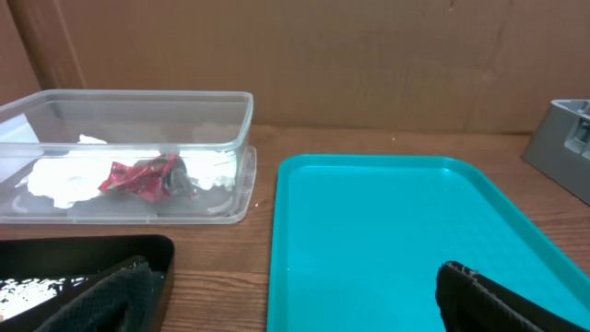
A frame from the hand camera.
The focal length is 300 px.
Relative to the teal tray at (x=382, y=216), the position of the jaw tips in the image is lower.
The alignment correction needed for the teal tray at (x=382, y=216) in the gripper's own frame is 11 cm to the right and 15 cm down.
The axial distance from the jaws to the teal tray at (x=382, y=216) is 24 cm.
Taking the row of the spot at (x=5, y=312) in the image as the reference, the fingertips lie above it.
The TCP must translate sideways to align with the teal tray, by 11 cm to the right.
